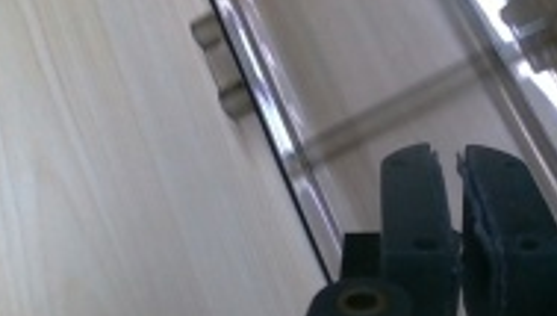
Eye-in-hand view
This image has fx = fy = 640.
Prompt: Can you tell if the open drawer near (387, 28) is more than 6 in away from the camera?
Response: yes

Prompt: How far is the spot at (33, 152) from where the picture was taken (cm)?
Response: 22.9 cm

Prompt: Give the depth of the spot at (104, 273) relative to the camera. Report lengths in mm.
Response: 210 mm

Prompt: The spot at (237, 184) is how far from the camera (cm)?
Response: 20.2 cm

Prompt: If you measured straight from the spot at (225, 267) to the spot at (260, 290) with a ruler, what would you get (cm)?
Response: 1.3 cm

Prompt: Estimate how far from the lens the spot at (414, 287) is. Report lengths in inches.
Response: 2.9 in

